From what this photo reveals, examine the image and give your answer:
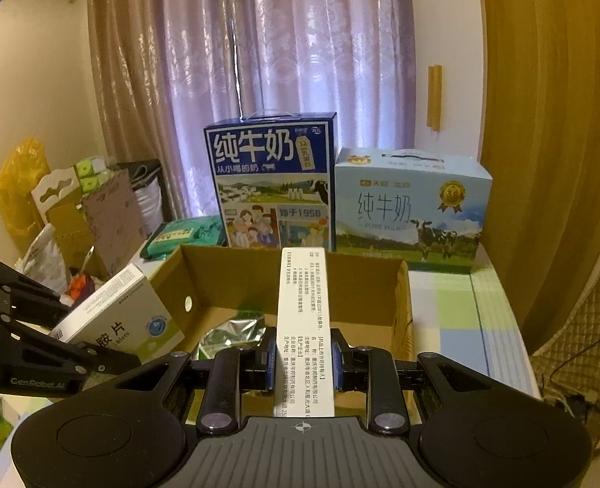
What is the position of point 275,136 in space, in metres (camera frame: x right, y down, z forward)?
(-0.040, -0.179, 0.469)

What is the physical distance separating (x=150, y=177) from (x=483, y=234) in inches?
59.88

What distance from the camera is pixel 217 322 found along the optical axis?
0.471 meters

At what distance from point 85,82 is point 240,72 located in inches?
45.46

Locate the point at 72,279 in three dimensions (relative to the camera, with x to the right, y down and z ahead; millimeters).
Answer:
(-951, 127, 965)

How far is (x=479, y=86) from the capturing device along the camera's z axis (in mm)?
471

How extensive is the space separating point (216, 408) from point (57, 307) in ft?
0.639

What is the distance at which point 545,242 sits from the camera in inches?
22.72

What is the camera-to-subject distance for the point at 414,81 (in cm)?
112.4

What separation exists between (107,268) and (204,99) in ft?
3.155

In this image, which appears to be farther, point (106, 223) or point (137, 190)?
point (137, 190)

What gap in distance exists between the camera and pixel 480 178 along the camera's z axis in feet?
1.374

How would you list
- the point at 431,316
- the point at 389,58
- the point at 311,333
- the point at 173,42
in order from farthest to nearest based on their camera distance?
the point at 173,42 > the point at 389,58 > the point at 431,316 > the point at 311,333

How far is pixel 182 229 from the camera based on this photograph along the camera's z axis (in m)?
0.651

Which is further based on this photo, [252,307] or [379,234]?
[379,234]

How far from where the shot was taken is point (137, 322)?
0.598ft

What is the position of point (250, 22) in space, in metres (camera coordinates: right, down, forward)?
(-0.236, -1.069, 1.118)

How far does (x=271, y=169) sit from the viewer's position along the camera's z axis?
0.504 meters

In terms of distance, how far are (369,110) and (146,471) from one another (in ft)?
4.691

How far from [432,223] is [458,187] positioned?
0.081 m

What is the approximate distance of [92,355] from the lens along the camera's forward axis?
143mm

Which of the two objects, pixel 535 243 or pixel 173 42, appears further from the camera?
pixel 173 42

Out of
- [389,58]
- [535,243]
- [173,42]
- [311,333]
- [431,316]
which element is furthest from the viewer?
[173,42]
